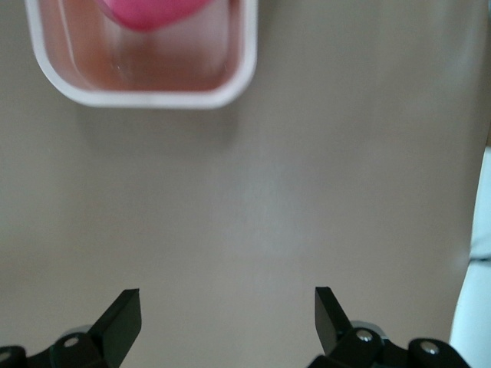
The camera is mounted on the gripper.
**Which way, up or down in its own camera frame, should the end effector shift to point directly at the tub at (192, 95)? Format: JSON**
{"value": "up"}

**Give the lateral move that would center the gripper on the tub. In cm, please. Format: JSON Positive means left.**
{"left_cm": 4.6}

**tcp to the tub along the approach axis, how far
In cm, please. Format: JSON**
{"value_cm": 17.4}

